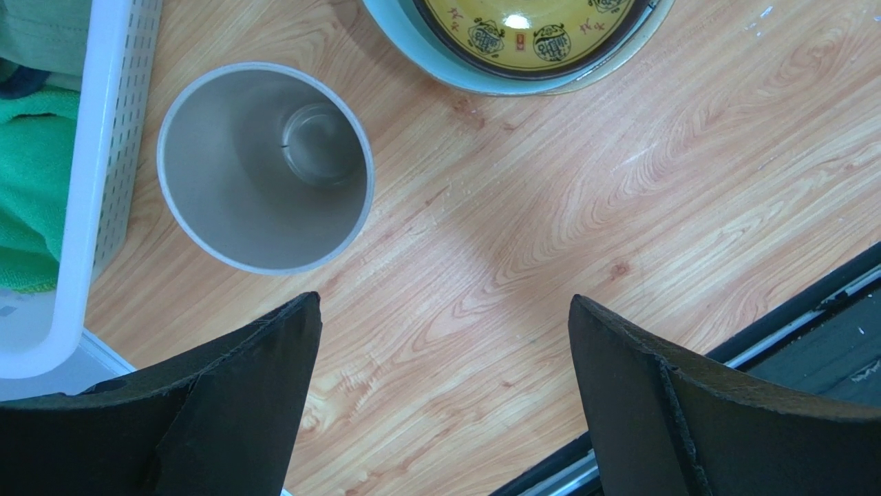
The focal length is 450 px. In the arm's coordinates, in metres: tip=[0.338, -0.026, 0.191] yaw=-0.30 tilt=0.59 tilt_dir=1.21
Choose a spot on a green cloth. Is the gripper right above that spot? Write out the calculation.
Green cloth: at (38, 133)
Going straight down, the gripper lands at: (435, 208)
Offset right in the picture ~ -0.225 m
Offset up in the picture ~ 0.052 m
Picture right, in the arm's axes = (cos(yaw), sin(yaw)) = (cos(-0.30), sin(-0.30)) = (0.955, -0.296)
Picture up, in the arm's axes = (-sin(yaw), cos(yaw)) = (0.296, 0.955)
Move = offset right * picture right + offset up * picture up = -0.225 * (0.955, -0.296) + 0.052 * (0.296, 0.955) = (-0.199, 0.116) m
Target = tip + move = (0.338, -0.026) + (-0.199, 0.116) = (0.139, 0.090) m
Length of the move = sqrt((-0.199)**2 + 0.116**2) = 0.230 m
Lined up (within 0.02 m)? 0.230 >= 0.02, so no
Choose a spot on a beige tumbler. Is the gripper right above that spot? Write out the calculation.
Beige tumbler: at (264, 159)
Going straight down, the gripper lands at: (435, 208)
Offset right in the picture ~ -0.108 m
Offset up in the picture ~ 0.037 m
Picture right, in the arm's axes = (cos(yaw), sin(yaw)) = (cos(-0.30), sin(-0.30)) = (0.955, -0.296)
Picture up, in the arm's axes = (-sin(yaw), cos(yaw)) = (0.296, 0.955)
Move = offset right * picture right + offset up * picture up = -0.108 * (0.955, -0.296) + 0.037 * (0.296, 0.955) = (-0.092, 0.067) m
Target = tip + move = (0.338, -0.026) + (-0.092, 0.067) = (0.246, 0.041) m
Length of the move = sqrt((-0.092)**2 + 0.067**2) = 0.114 m
Lined up (within 0.02 m)? 0.114 >= 0.02, so no
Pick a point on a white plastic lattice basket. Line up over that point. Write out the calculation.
White plastic lattice basket: at (111, 57)
Going straight down, the gripper lands at: (435, 208)
Offset right in the picture ~ -0.138 m
Offset up in the picture ~ 0.085 m
Picture right, in the arm's axes = (cos(yaw), sin(yaw)) = (cos(-0.30), sin(-0.30)) = (0.955, -0.296)
Picture up, in the arm's axes = (-sin(yaw), cos(yaw)) = (0.296, 0.955)
Move = offset right * picture right + offset up * picture up = -0.138 * (0.955, -0.296) + 0.085 * (0.296, 0.955) = (-0.107, 0.122) m
Target = tip + move = (0.338, -0.026) + (-0.107, 0.122) = (0.231, 0.096) m
Length of the move = sqrt((-0.107)**2 + 0.122**2) = 0.162 m
Already lined up (within 0.02 m)? 0.162 >= 0.02, so no
